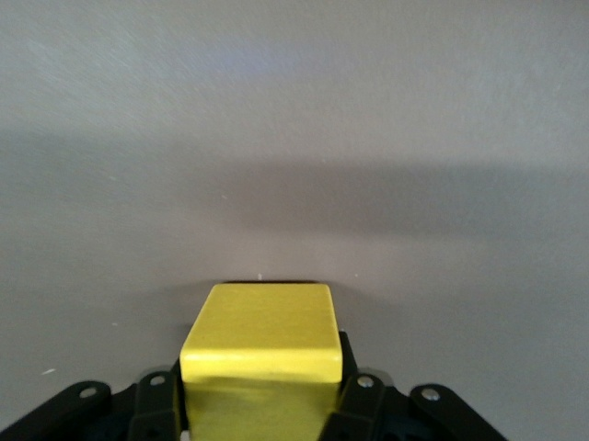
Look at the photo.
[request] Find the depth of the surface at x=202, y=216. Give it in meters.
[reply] 0.149 meters.
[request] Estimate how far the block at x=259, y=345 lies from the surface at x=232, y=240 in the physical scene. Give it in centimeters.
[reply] 5.2 centimeters.
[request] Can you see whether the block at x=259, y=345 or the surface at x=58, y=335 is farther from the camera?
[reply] The surface at x=58, y=335.
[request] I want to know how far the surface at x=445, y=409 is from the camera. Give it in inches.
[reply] 3.9 inches.
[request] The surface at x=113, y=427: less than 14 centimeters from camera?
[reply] Yep.
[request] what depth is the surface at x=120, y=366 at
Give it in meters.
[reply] 0.167 meters.
